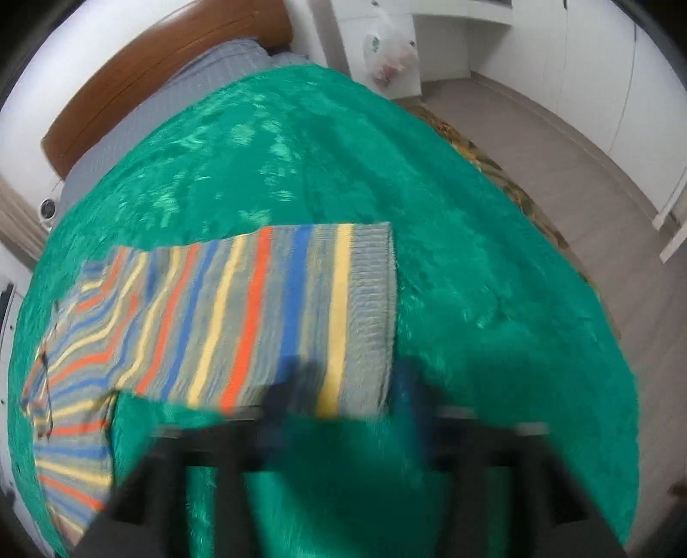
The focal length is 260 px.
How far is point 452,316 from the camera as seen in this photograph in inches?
5.23

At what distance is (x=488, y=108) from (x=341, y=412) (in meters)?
1.835

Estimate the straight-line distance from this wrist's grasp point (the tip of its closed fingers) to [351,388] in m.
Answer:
0.012

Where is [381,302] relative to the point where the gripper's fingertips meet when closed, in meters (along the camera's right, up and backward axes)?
(0.017, 0.032, -0.014)

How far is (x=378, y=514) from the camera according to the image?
95 mm

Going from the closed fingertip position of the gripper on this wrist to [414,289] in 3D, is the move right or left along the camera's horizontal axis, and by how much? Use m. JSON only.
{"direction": "right", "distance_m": 0.036}

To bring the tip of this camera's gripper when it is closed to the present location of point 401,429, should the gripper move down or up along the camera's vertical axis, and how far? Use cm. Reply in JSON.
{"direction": "down", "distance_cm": 2.9}

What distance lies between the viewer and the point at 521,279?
0.143m

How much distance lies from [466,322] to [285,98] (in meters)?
0.440

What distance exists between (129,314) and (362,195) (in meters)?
0.246

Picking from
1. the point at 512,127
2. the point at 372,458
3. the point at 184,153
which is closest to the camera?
the point at 372,458

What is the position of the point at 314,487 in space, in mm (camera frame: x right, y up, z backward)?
(-17, -99, -107)

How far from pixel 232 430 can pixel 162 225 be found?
269 mm

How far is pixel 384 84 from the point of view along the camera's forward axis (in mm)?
1052

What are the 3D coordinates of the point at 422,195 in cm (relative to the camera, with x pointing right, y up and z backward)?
(5.6, 7.3, -18.3)

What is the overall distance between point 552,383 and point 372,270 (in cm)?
12.5

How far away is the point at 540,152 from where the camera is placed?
92.7cm

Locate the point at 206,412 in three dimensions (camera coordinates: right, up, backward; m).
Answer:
(-0.089, -0.075, -0.137)

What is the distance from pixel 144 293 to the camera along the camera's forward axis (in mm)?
199

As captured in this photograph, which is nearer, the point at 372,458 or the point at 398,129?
the point at 372,458

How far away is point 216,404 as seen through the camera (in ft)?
0.452

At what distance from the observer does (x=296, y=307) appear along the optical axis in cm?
15.3

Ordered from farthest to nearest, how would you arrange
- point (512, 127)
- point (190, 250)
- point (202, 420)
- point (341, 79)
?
1. point (512, 127)
2. point (341, 79)
3. point (190, 250)
4. point (202, 420)

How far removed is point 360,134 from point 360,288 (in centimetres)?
19.6

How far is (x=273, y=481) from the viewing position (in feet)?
0.366

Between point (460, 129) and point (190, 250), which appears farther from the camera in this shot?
point (460, 129)
